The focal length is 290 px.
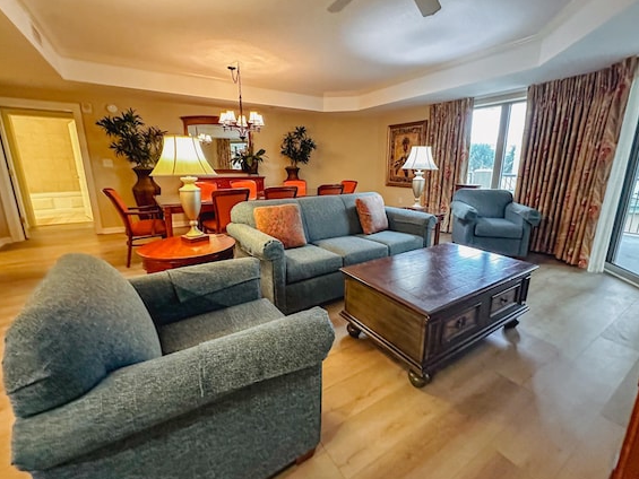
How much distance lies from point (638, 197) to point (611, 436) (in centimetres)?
308

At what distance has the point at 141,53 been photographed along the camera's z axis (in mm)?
3786

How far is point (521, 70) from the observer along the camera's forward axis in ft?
10.8

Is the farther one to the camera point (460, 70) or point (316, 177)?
point (316, 177)

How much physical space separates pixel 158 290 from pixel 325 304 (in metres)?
1.43

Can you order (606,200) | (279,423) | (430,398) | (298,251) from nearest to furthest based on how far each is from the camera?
(279,423), (430,398), (298,251), (606,200)

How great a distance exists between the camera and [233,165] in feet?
18.8

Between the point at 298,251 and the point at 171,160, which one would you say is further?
the point at 298,251

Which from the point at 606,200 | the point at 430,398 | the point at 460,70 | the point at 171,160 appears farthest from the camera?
the point at 460,70

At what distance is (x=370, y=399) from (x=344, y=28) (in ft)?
11.0

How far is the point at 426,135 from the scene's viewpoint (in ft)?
17.6

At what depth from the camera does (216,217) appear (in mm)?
3372

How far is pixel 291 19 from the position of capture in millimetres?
2847

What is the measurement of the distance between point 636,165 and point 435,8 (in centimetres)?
287

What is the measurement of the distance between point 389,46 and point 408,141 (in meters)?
2.52

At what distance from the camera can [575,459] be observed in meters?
1.23

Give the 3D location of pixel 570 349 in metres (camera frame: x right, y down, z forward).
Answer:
(1.69, 0.74, 1.92)

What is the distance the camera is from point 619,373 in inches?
66.9

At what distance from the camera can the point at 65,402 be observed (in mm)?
744

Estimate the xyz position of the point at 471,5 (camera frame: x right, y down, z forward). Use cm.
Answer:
(134, -208, 249)

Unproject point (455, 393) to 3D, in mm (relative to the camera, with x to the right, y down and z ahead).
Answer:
(745, 842, 1600)

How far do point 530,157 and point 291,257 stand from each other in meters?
3.66

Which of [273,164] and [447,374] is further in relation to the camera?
[273,164]
